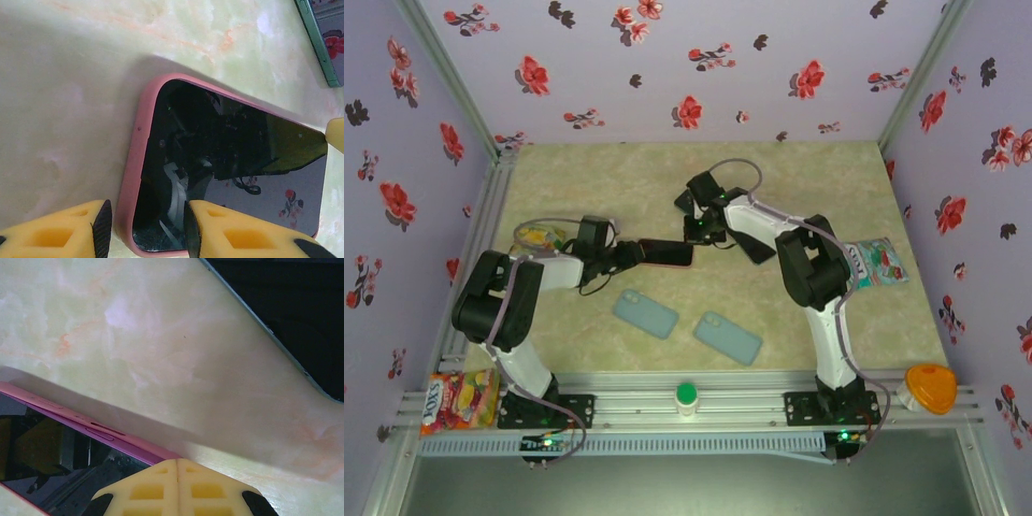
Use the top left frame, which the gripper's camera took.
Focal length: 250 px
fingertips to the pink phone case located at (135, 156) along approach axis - 1.1 centimeters
